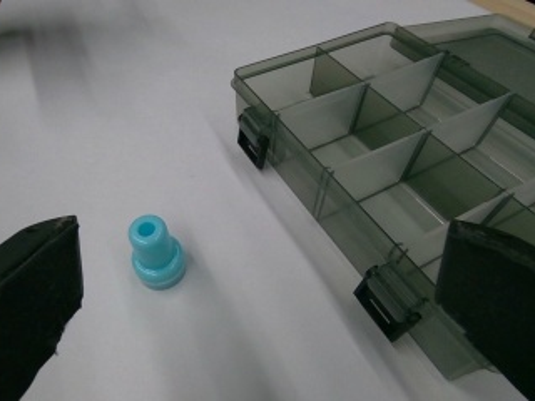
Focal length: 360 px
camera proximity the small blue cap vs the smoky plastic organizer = small blue cap
